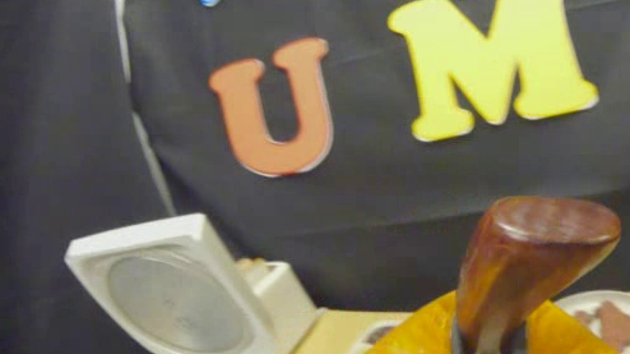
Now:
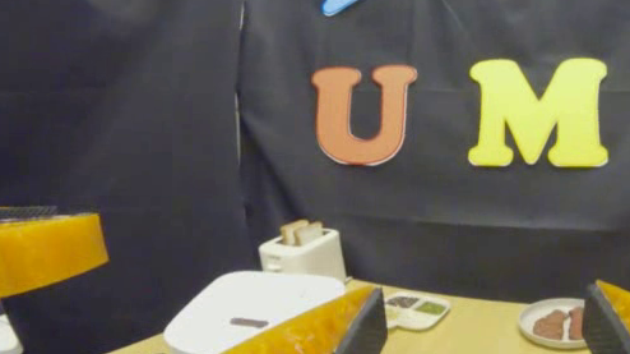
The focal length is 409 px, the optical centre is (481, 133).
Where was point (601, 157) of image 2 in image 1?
[588, 95]
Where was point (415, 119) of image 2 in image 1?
[338, 101]
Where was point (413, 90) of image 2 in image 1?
[327, 65]
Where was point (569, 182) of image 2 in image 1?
[555, 136]
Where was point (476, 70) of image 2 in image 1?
[396, 20]
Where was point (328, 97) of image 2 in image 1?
[233, 101]
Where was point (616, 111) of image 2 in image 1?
[593, 32]
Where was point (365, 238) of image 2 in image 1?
[323, 262]
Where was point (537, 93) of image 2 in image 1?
[482, 30]
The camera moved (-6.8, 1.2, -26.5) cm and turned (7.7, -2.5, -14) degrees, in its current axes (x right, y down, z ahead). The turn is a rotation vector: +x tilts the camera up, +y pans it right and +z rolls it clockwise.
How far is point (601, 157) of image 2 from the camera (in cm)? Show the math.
In image 1: (588, 95)
Lens distortion: too large to triangulate
Depth by eye ≈ 99.1 cm
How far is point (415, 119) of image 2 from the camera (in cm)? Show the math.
In image 1: (338, 101)
Lens distortion: too large to triangulate
Depth by eye ≈ 109.1 cm
